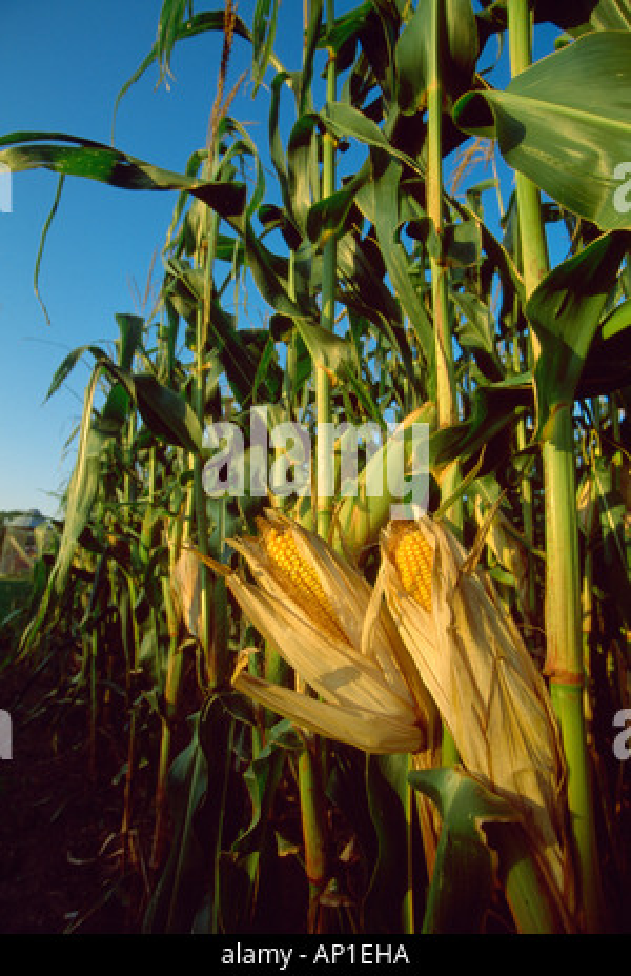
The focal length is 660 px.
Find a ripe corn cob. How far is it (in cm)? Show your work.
Pixel: (299, 579)
Edge pixels: (261, 520), (345, 642)
Apparent span = √((345 - 261)² + (642 - 520)²) = 148 px
Physical span ≈ 10.9 cm
Distance = focal length · physical span / apparent span = 660 · 10.9 / 148 = 48.6 cm
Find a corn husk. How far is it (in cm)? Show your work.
Pixel: (484, 690)
Edge pixels: (396, 526), (573, 897)
Apparent span = √((573 - 396)² + (897 - 526)²) = 411 px
Physical span ≈ 24.9 cm
Distance = focal length · physical span / apparent span = 660 · 24.9 / 411 = 40.0 cm
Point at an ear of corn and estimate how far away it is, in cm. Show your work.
Pixel: (329, 642)
Edge pixels: (259, 524), (400, 749)
Apparent span = √((400 - 259)² + (749 - 524)²) = 266 px
Physical span ≈ 18.4 cm
Distance = focal length · physical span / apparent span = 660 · 18.4 / 266 = 45.7 cm
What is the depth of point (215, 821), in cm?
62.0
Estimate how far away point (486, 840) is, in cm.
36.6
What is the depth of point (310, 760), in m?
0.536
